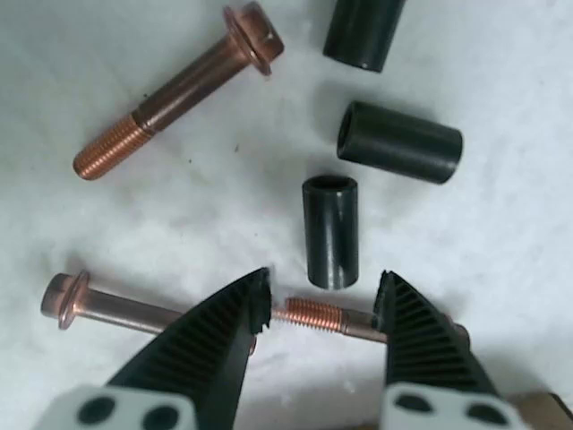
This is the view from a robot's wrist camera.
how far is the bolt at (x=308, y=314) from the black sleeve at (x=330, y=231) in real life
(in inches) Looks like 1.5 inches.
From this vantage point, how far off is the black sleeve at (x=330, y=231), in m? Its depth is about 0.127 metres.
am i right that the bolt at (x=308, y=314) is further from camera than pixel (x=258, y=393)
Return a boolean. false
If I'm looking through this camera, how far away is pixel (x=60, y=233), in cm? Roughly 14.2 centimetres.
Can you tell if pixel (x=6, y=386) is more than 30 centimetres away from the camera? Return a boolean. false
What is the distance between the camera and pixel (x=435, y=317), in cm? Maybe 10.5 centimetres.
